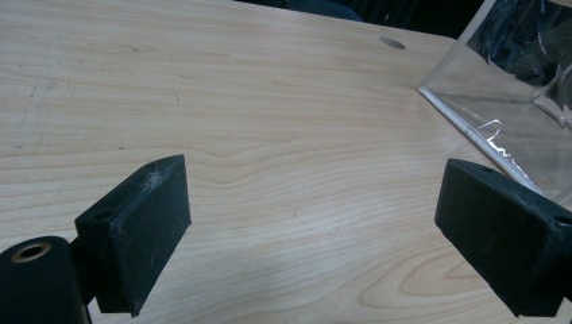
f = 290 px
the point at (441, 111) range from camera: 35.5 centimetres
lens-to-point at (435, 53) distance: 53.5 centimetres
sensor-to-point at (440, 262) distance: 19.0 centimetres
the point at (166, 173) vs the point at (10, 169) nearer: The point at (166, 173)
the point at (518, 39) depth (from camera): 31.8 centimetres
